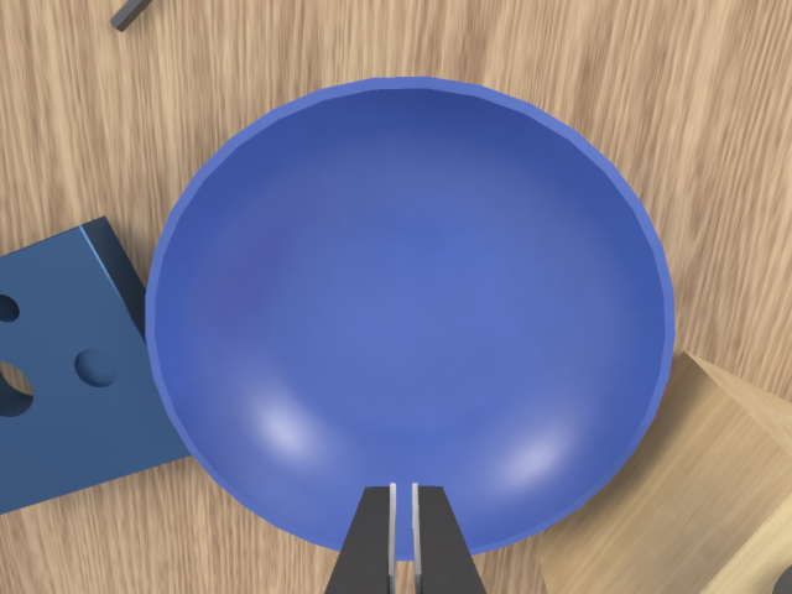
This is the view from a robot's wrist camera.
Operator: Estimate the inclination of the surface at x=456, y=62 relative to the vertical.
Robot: 90 degrees
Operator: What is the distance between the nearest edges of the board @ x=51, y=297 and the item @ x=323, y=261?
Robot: 1.7 centimeters
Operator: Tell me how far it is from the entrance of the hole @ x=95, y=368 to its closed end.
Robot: 0.3 centimeters
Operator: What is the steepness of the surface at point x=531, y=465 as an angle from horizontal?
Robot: 45 degrees
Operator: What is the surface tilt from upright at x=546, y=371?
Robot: 60 degrees
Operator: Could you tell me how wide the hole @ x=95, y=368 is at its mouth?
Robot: 1.6 centimeters
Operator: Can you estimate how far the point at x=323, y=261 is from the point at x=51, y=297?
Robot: 9.7 centimeters
